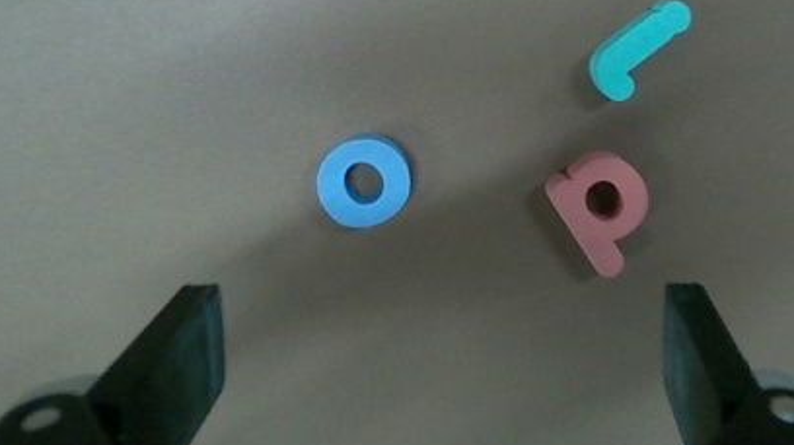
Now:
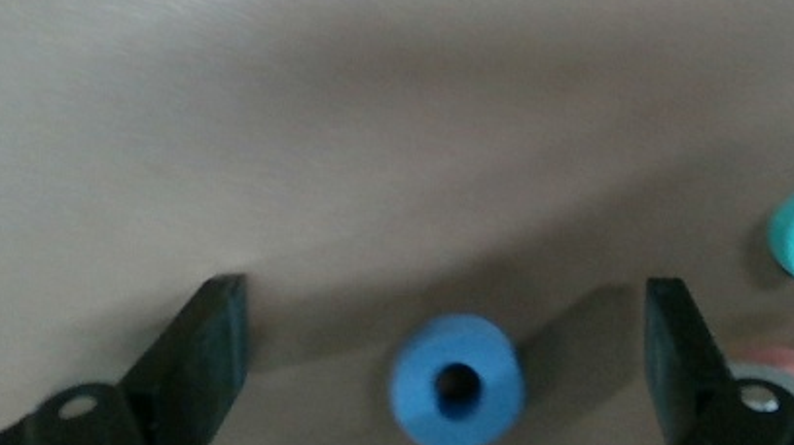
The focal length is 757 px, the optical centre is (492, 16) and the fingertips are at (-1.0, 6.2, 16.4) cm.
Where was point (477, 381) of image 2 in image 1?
[378, 173]
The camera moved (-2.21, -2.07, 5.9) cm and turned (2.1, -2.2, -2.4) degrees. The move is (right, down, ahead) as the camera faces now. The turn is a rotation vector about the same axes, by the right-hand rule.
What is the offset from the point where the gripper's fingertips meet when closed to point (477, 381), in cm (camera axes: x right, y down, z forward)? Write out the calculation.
Same point in image 1: (378, 173)
Lens distortion: small
With the camera's turn undone = (378, 173) rotated by (-2.1, 2.2, 2.4) degrees = (400, 197)
Parallax in y = 197 - 381 = -184 px
Pixels from centre = 197 - 16 = 181 px
Depth = (focal length * move down - pixels from centre * move ahead) / parallax = (757 * (-2.07) - 181 * 5.9) / (-184) = (-1566.99 - 1067.9) / (-184) = -2634.89 / (-184) = 14.3 cm
Right of the camera = (x - centre x) * depth / focal length = (477 - 492) * 14.3 / 757 = -0.3 cm
Down from the camera = (y - centre y) * depth / focal length = (381 - 16) * 14.3 / 757 = 6.9 cm
From the fingertips = (right, down, depth) - fingertips = (-0.3, 6.9, 14.3) - (-1.0, 6.2, 16.4) = (0.7, 0.7, -2.1) cm
Would the fingertips close on that exact spot? yes
